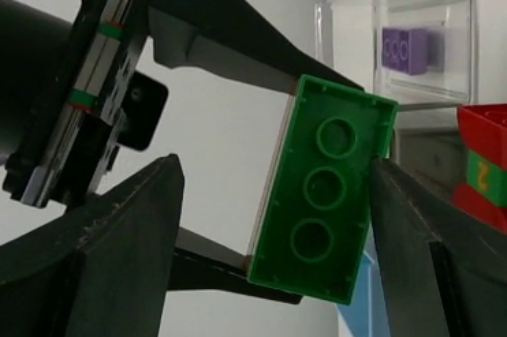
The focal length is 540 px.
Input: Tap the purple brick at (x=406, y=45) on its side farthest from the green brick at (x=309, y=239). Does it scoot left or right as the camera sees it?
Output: left
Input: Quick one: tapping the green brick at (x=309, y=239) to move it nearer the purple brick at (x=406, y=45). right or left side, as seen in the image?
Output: left
